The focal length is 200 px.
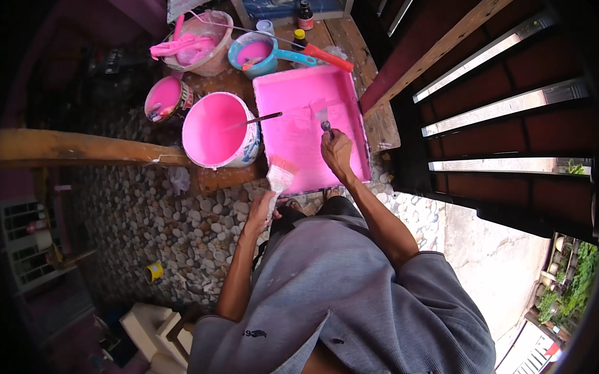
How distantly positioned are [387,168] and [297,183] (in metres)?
0.959

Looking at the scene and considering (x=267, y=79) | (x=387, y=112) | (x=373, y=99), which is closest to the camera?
(x=373, y=99)

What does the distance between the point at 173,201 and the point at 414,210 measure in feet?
6.234

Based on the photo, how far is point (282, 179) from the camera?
0.515 meters

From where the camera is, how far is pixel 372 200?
38.0 cm

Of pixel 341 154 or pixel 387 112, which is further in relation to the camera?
pixel 387 112

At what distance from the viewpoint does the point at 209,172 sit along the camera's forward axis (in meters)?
0.607

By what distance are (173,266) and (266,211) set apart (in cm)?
158.8

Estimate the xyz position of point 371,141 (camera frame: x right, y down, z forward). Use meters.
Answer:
(0.224, -0.141, 0.583)

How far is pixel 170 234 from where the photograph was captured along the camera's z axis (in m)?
1.396

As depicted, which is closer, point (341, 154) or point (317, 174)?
point (341, 154)

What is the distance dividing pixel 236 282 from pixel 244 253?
0.221 ft

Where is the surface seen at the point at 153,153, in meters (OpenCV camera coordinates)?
(-0.344, -0.081, 0.377)

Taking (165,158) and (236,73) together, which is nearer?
(165,158)

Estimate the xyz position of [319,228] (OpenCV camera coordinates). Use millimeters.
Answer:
(38, 82, 385)

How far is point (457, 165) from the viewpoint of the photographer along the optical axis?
4.560 feet

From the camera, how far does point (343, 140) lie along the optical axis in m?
0.421

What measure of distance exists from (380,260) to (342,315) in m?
0.151

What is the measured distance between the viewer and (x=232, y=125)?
516mm

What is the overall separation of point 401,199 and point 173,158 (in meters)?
1.382

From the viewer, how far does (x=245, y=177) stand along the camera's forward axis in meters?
0.602

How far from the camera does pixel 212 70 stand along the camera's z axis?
0.539m

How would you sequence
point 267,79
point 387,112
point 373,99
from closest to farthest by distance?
1. point 373,99
2. point 267,79
3. point 387,112
